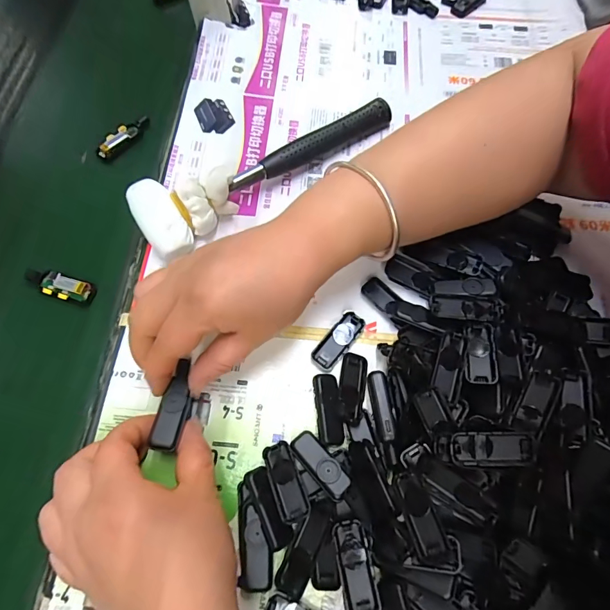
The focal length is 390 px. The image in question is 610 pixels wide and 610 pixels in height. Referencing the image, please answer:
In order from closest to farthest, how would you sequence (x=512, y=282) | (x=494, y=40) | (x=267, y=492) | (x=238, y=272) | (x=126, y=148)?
(x=238, y=272), (x=267, y=492), (x=512, y=282), (x=126, y=148), (x=494, y=40)

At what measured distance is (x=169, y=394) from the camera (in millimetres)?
251

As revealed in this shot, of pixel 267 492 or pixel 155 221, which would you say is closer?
pixel 267 492

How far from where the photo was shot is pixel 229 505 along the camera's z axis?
245 millimetres

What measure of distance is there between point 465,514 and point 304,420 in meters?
0.109

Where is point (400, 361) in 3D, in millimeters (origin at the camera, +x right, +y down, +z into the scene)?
(63, 37, 260)

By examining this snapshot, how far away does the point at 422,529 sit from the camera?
0.224 meters

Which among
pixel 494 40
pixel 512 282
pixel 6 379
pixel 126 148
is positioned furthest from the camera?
pixel 6 379

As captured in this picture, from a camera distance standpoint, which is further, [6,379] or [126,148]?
[6,379]

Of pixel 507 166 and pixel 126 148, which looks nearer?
pixel 507 166

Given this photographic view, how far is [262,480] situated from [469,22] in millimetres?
490

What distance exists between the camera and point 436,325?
27.4cm

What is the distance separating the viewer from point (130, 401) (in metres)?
0.269

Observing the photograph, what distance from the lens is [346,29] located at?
0.413 metres

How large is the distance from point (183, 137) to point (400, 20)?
0.887ft

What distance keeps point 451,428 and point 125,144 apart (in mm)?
364

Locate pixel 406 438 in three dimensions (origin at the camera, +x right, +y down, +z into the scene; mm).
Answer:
(63, 82, 243)

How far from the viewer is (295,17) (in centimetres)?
41.5

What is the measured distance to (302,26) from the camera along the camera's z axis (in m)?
0.411

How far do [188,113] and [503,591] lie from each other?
42.1cm

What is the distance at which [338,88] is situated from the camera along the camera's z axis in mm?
386

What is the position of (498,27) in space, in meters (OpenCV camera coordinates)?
(0.205, -0.294, 0.419)

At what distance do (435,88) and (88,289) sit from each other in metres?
0.365
